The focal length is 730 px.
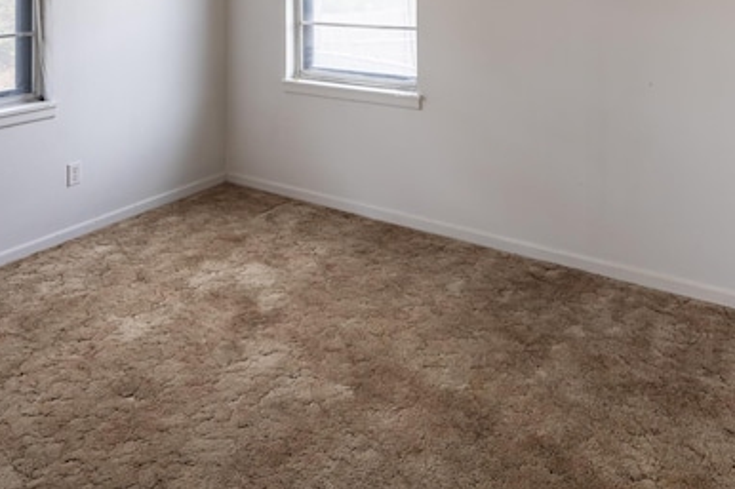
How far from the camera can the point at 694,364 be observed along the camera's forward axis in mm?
2798

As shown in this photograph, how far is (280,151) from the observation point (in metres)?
4.78

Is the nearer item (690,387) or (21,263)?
(690,387)

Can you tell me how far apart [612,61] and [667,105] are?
0.33 metres

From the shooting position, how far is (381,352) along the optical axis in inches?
113

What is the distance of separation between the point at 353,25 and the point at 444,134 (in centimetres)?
94

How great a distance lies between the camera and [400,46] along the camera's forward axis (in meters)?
4.18

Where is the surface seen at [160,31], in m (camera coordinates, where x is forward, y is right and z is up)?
(4.34, -1.25, 1.29)

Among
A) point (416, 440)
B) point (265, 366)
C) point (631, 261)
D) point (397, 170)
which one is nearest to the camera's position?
point (416, 440)

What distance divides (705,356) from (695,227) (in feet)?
2.32

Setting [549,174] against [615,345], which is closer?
[615,345]

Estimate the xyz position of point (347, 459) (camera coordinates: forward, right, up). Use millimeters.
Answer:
(2235, -59, -634)

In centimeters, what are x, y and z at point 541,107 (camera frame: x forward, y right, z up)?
(364, 88, 69)

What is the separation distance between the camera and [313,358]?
9.25ft

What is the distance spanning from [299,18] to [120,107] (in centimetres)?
124

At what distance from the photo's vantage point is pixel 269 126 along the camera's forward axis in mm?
4773

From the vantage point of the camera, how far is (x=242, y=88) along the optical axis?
483cm

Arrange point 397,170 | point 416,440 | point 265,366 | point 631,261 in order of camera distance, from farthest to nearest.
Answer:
point 397,170 → point 631,261 → point 265,366 → point 416,440

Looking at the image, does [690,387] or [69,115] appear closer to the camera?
[690,387]

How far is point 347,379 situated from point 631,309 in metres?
1.38

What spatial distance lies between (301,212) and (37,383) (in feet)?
7.10

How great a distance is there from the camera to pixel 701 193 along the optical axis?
326 cm

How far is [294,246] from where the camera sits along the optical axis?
3.98 metres
